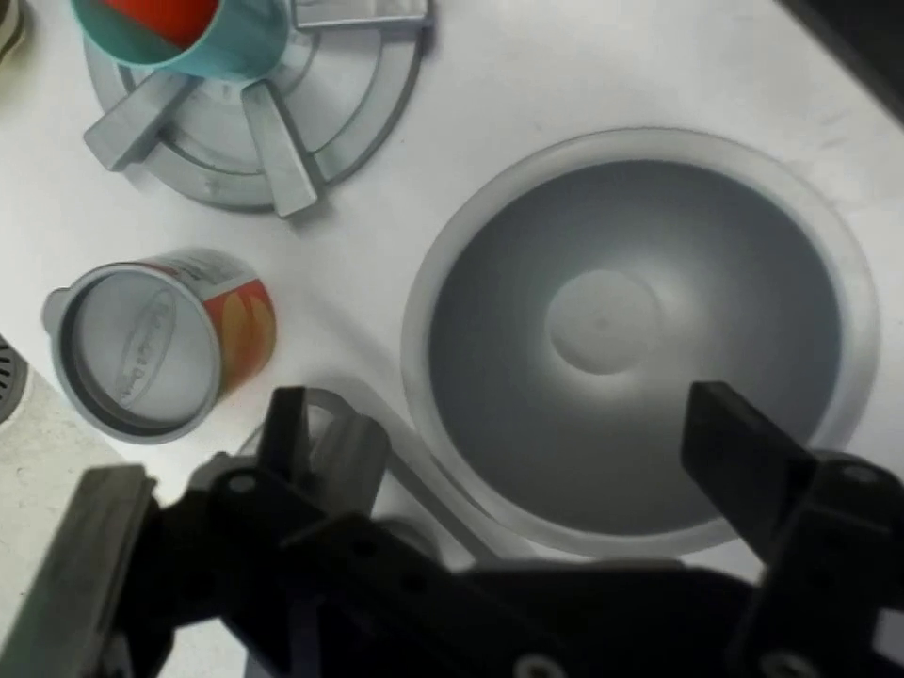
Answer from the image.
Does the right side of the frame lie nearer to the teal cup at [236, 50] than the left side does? no
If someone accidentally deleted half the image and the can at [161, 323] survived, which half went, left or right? right
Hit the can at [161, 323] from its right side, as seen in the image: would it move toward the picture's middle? no
